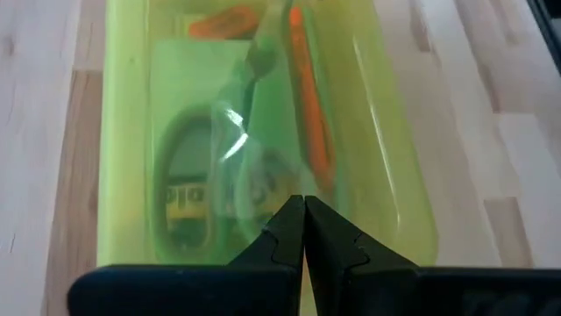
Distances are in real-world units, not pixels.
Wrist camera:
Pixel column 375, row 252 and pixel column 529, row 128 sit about 10 inches from each other.
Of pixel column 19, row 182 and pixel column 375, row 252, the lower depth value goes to pixel column 375, row 252.
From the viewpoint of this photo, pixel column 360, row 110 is 8 inches away.
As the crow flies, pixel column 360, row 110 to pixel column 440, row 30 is 5 inches.
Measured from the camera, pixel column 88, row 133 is 6 inches away.
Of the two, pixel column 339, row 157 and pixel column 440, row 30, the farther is pixel column 440, row 30.
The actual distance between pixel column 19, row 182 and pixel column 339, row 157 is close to 7 inches.
